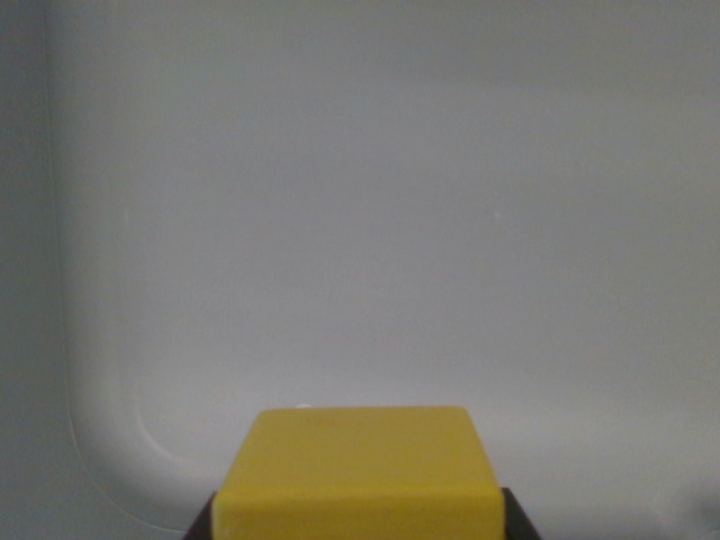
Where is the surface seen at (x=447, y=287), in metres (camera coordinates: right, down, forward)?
(0.054, 0.007, 0.449)

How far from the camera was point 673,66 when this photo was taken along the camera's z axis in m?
0.43

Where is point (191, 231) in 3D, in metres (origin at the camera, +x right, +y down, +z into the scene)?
(-0.113, -0.030, 0.448)

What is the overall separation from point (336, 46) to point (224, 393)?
0.775ft

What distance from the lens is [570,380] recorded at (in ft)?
1.49

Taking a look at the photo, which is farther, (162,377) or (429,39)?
(162,377)

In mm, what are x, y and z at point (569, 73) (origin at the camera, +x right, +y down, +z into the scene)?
(127, -126, 430)

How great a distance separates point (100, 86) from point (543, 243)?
0.976ft

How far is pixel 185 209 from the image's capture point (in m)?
0.45

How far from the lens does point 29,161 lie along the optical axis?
16.38 inches

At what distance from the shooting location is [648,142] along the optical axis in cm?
43.4

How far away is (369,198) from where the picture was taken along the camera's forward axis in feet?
1.45

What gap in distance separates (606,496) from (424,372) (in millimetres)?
148

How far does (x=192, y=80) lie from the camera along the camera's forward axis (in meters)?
0.43

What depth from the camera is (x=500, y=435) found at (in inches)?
18.10

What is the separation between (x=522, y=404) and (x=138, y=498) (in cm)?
26.2

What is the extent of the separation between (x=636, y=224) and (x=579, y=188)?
4.3 centimetres

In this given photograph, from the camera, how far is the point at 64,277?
1.462ft

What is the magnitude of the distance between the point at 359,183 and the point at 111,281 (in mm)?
174
